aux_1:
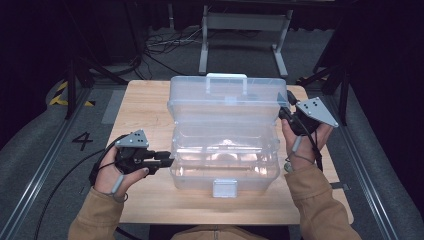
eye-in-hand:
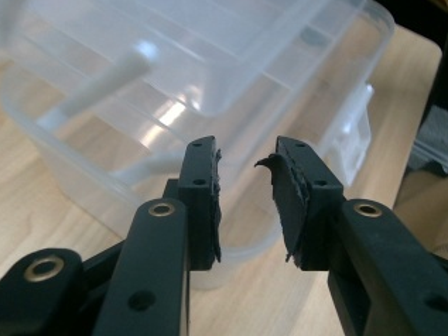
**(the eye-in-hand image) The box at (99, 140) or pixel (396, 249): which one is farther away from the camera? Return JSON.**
{"estimate": "box at (99, 140)"}

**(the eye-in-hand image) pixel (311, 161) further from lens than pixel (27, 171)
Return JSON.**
{"estimate": false}

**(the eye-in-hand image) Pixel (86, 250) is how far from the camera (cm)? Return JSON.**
{"estimate_cm": 23.5}

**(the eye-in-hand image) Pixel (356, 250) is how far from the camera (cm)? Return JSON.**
{"estimate_cm": 6.6}

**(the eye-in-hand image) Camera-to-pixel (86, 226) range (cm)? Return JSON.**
{"estimate_cm": 24.5}

